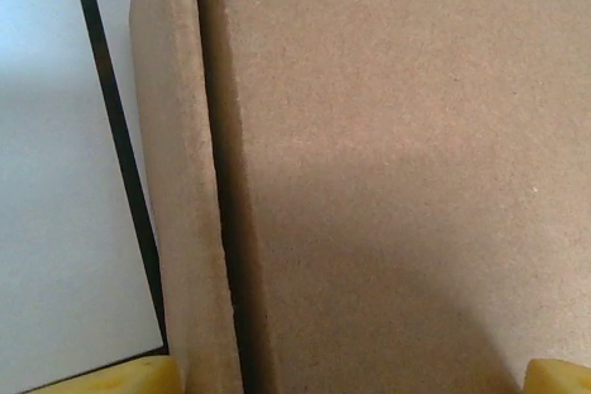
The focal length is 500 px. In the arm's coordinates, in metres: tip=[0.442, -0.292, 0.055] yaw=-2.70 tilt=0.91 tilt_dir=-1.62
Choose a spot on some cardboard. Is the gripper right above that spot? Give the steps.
Cardboard: pixel (448, 212)
Spot straight below the gripper: (352, 382)
Error right in the picture ≈ 0.012 m
Error up in the picture ≈ 0.031 m
Picture right, in the arm's axes = (cos(yaw), sin(yaw)) = (cos(-2.70), sin(-2.70)) = (-0.904, -0.427)
Picture up, in the arm's axes = (-sin(yaw), cos(yaw)) = (0.427, -0.904)
Move = error right × picture right + error up × picture up = 0.012 × (-0.904, -0.427) + 0.031 × (0.427, -0.904) = (0.002, -0.033) m
Target = tip + move = (0.442, -0.292) + (0.002, -0.033) = (0.444, -0.325) m
Length of the move = √(0.002² + (-0.033)²) = 0.033 m
Lined up (within 0.02 m)? 0.033 ≥ 0.02, so no
